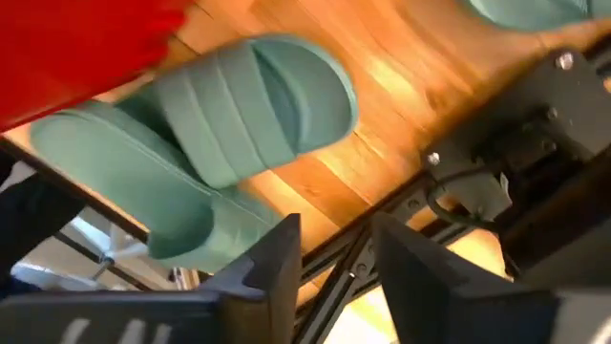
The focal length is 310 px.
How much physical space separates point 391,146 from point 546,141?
116mm

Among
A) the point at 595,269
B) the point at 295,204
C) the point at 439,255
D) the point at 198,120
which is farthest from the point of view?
the point at 295,204

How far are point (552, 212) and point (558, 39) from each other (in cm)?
15.2

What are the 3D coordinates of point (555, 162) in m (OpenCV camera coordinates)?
(0.146, -0.006, 0.182)

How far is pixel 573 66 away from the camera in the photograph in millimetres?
209

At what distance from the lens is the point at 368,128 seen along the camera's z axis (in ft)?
0.900

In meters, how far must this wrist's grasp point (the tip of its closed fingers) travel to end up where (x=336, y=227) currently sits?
0.226

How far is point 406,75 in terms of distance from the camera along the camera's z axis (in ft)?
0.816

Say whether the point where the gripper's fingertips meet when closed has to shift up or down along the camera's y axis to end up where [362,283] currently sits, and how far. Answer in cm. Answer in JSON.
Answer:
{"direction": "down", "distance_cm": 8.9}

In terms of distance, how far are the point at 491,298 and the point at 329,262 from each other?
0.279 meters

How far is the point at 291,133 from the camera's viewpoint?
0.840 feet

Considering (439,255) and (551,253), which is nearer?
(439,255)

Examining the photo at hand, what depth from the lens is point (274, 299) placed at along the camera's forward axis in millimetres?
61

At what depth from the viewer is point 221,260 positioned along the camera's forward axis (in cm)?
25.8

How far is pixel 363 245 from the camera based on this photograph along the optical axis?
0.295 m

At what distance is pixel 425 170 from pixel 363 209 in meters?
0.073

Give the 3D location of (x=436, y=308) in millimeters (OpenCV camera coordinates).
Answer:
(26, 28, 63)

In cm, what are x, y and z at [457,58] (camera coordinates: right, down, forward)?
(11.4, -8.8, 23.7)

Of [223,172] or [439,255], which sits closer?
[439,255]

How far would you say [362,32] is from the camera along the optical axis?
0.236 metres

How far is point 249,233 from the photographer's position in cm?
27.1

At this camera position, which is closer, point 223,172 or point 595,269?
point 595,269

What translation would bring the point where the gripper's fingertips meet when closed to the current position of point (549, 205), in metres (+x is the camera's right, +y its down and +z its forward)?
(0.106, -0.002, 0.041)

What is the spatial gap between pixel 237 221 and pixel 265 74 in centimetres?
12.3

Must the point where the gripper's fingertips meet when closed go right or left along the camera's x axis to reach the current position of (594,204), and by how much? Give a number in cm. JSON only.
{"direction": "right", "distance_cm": 11.3}

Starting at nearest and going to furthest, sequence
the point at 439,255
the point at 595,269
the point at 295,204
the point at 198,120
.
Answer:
1. the point at 439,255
2. the point at 595,269
3. the point at 198,120
4. the point at 295,204

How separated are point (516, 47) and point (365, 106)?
0.387 feet
